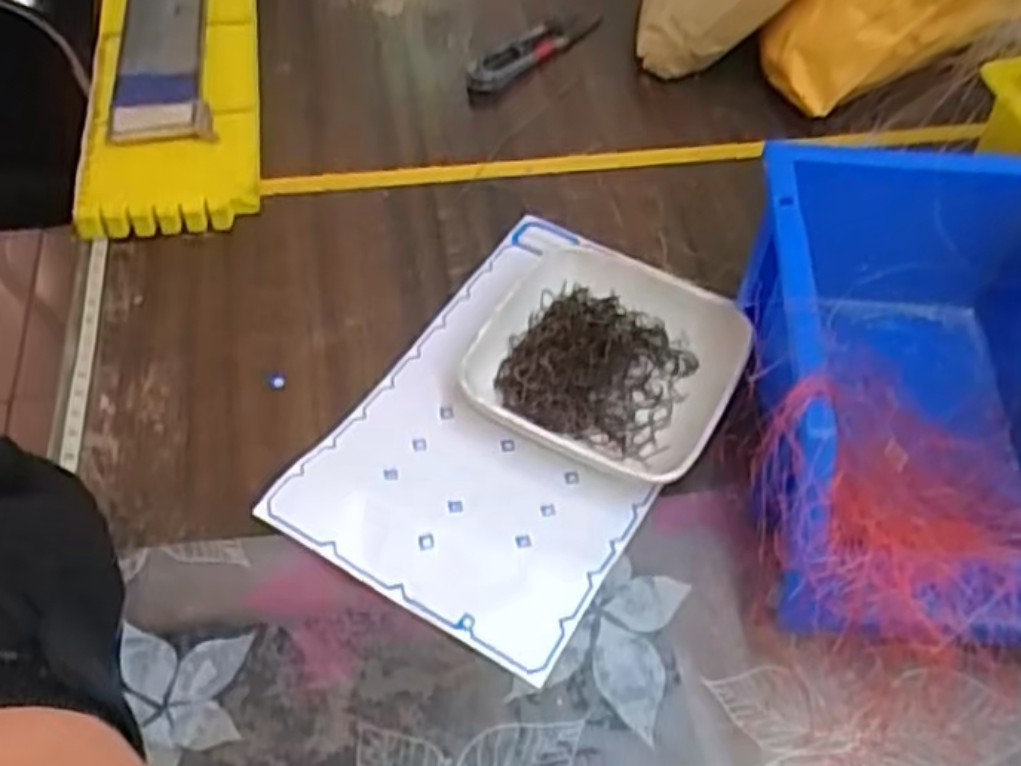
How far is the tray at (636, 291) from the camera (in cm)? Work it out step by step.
Endpoints: (491, 312), (724, 412)
Real size ≈ 10.3 cm
Size in the image = √((724 − 491)² + (412 − 312)²) = 254 px
Focal length ≈ 970 px
Depth = focal length × real size / size in the image = 970 × 10.3 / 254 = 39.3 cm
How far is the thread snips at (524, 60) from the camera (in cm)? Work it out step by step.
Endpoints: (472, 95), (596, 17)
Real size ≈ 8.1 cm
Size in the image = √((596 − 472)² + (95 − 17)²) = 146 px
Depth = focal length × real size / size in the image = 970 × 8.1 / 146 = 53.8 cm
